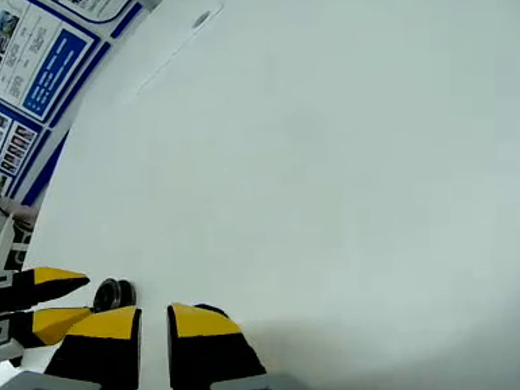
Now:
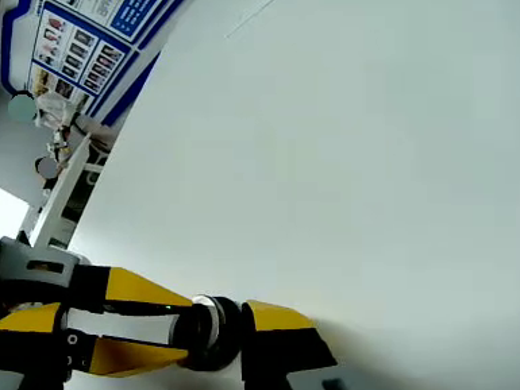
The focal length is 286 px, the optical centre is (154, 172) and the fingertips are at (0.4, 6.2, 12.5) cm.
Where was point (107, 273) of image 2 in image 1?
[33, 272]
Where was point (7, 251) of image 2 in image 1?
out of view
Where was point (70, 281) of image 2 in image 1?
[12, 282]
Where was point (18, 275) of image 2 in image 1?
out of view
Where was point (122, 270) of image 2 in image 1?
[43, 269]
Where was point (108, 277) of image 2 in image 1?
[34, 274]
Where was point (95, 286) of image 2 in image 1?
[27, 281]
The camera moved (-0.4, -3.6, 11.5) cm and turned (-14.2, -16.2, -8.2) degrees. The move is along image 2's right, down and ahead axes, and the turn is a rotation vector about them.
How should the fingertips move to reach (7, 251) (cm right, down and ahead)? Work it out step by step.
Match in image 1: out of view, so can't triangulate
Estimated depth ≈ 16.5 cm
Right of the camera ≈ -9.6 cm
Down from the camera ≈ 5.2 cm
Offset = (right, down, depth) - fingertips = (-9.6, 5.2, 16.5) - (0.4, 6.2, 12.5) = (-10.0, -1.0, 4.0) cm
Between the fingers? no
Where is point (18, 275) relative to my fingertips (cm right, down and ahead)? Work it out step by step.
Match in image 1: out of view, so can't triangulate
Estimated depth ≈ 15.2 cm
Right of the camera ≈ -8.3 cm
Down from the camera ≈ 6.3 cm
Offset = (right, down, depth) - fingertips = (-8.3, 6.3, 15.2) - (0.4, 6.2, 12.5) = (-8.7, 0.1, 2.7) cm
Between the fingers? no
